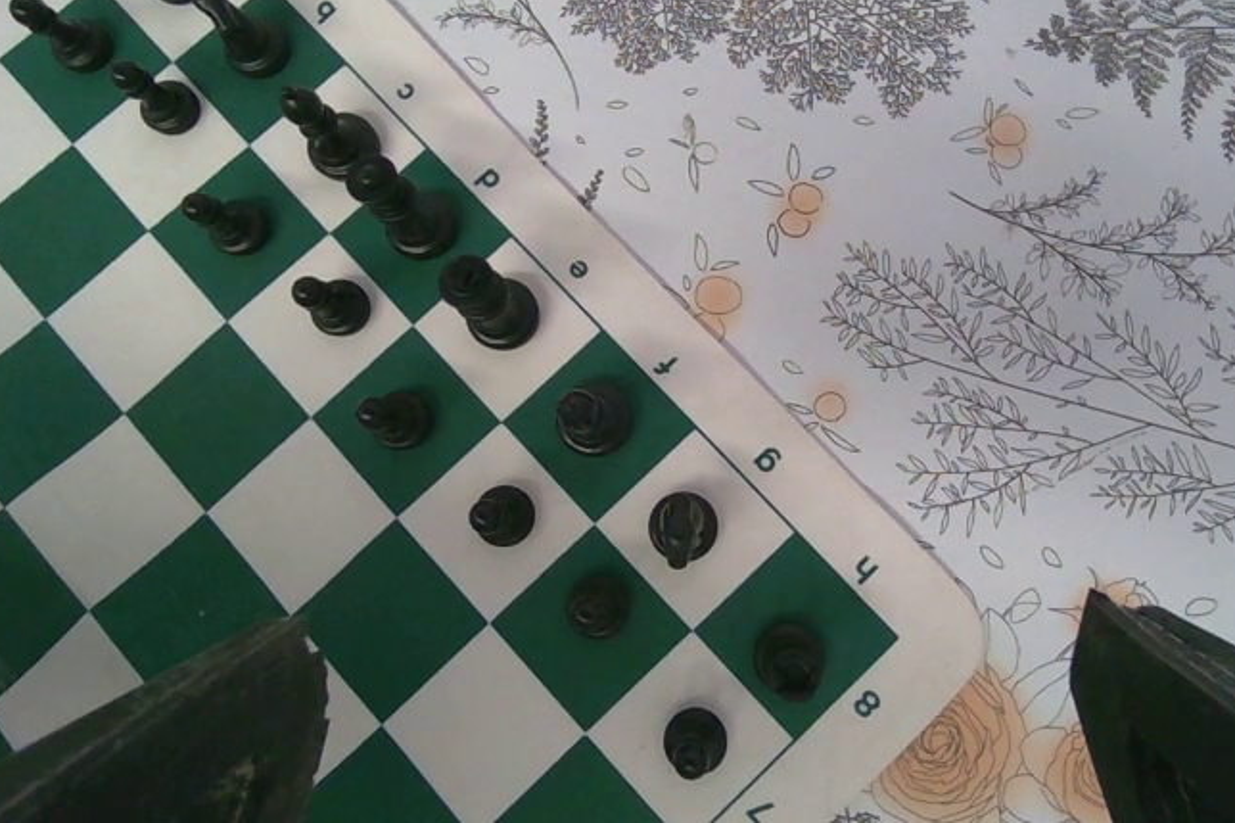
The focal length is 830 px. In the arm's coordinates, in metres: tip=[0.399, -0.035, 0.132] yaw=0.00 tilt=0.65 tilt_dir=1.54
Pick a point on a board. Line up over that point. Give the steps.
Board: at (144, 492)
Where the gripper would land: (714, 598)
Gap right in the picture ≈ -0.153 m
Gap up in the picture ≈ 0.028 m
Picture right, in the arm's axes = (cos(yaw), sin(yaw)) = (cos(0.00), sin(0.00)) = (1.000, 0.000)
Picture up, in the arm's axes = (-sin(yaw), cos(yaw)) = (0.000, 1.000)
Move = gap right · picture right + gap up · picture up = -0.153 · (1.000, 0.000) + 0.028 · (0.000, 1.000) = (-0.153, 0.028) m
Goal = tip + move = (0.399, -0.035) + (-0.153, 0.028) = (0.246, -0.007) m
Distance to move = √((-0.153)² + 0.028²) = 0.156 m
Lined up already (within 0.02 m)? 0.156 ≥ 0.02, so no
